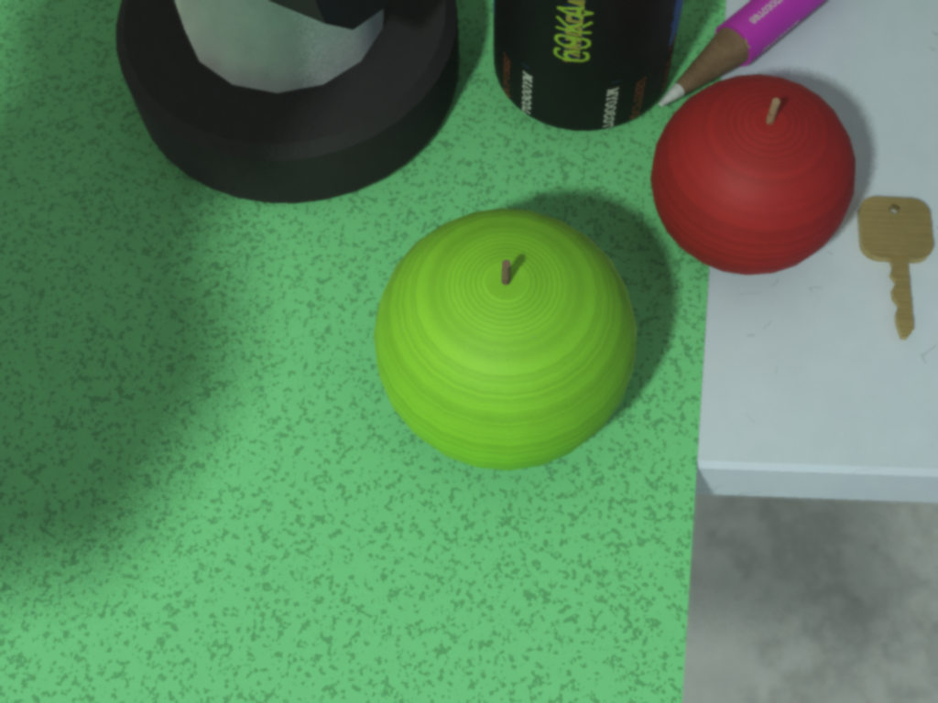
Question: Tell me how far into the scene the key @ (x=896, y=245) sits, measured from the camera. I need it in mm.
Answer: 437

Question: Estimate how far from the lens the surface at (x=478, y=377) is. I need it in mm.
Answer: 349

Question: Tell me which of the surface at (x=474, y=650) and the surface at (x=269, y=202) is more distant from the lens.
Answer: surface at (x=269, y=202)

